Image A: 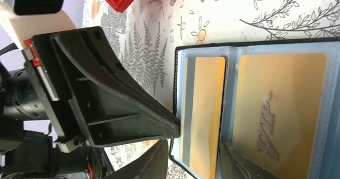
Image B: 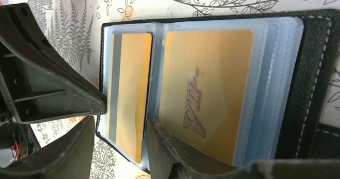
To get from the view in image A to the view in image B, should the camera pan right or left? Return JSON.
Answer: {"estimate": "right"}
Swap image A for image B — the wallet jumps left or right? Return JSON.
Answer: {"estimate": "left"}
